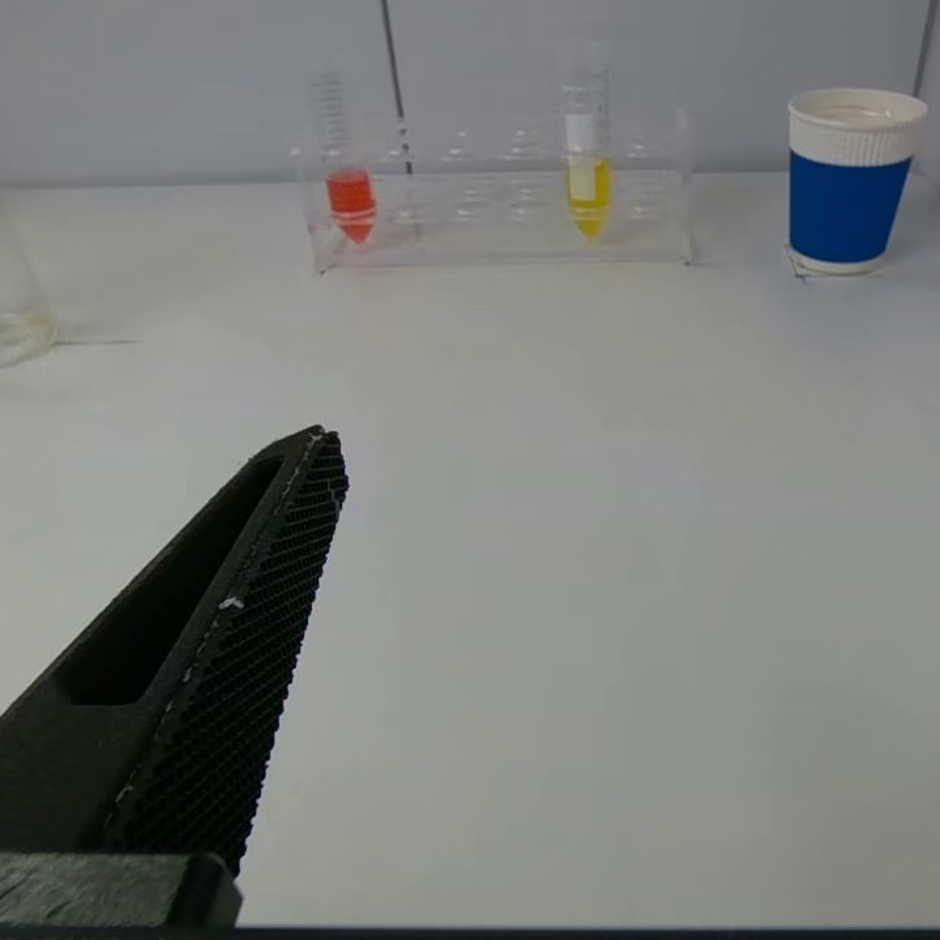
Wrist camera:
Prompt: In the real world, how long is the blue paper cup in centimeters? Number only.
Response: 11.0

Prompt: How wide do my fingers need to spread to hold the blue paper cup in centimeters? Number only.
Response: 6.3

